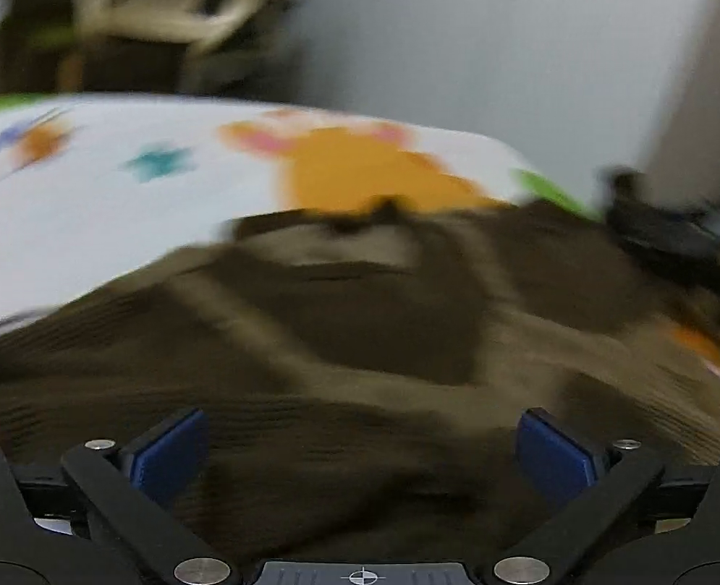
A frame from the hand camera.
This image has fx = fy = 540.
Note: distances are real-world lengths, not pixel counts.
Give an estimate of the distance between pixel <369, 88> and pixel <562, 98>. Roughly is fine. Say it as you would aloud.
Sixty-five centimetres.

The white cartoon-print play mat @ <85, 210> — depth? Roughly is fine. Say it as you would aloud.
Thirty-three centimetres.

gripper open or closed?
It's open, with the two fingers spread wide apart.

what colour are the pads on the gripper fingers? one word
Blue

Estimate depth: pixel <297, 228>. Roughly is fine. Say it as you would aloud.
Thirty-four centimetres.

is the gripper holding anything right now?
No, there's nothing clamped between the fingers, just fabric in view beyond them.

